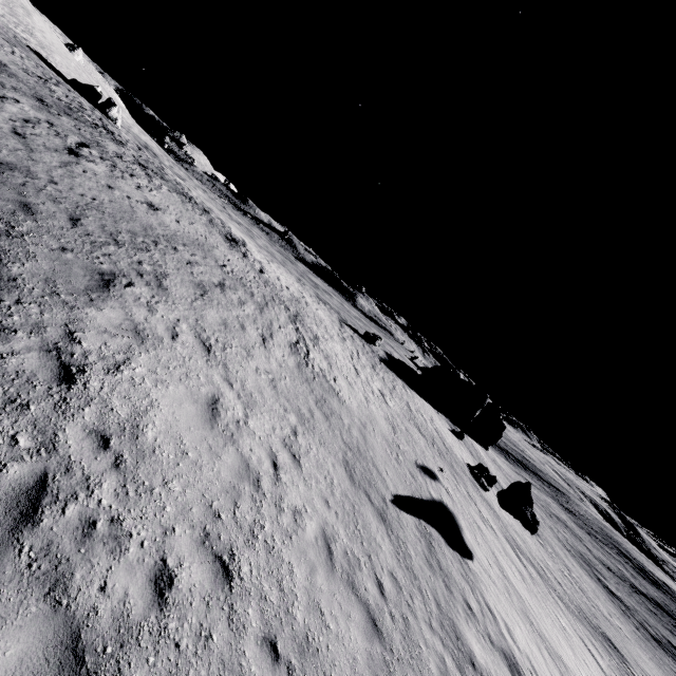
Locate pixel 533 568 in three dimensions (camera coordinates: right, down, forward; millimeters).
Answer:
(14610, 17209, 25203)

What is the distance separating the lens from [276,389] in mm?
11797

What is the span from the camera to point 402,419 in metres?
24.4

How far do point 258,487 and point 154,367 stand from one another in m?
3.52

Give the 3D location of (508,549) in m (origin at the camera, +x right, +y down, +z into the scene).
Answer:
(11.39, 14.15, 22.58)

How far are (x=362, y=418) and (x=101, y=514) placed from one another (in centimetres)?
1340

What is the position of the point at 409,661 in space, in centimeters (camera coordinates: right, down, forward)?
(154, 698, 729)

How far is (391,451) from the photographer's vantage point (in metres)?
17.3

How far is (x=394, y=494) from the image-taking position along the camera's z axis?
13.6 m

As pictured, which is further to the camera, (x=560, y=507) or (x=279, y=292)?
(x=560, y=507)

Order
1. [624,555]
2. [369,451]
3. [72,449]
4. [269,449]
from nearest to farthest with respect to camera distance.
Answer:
[72,449], [269,449], [369,451], [624,555]

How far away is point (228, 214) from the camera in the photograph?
62875 millimetres

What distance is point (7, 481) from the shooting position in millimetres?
4145

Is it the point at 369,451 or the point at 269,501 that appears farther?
the point at 369,451

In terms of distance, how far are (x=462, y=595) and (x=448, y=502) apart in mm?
7341

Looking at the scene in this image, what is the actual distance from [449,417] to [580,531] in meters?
39.5

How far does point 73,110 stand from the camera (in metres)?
18.4

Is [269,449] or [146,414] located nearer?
[146,414]

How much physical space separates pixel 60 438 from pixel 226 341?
630cm

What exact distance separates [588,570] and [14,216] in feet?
208

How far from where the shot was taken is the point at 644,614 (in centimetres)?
4462

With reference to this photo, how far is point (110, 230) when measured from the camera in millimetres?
10328

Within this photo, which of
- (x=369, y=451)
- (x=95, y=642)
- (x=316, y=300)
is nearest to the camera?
(x=95, y=642)
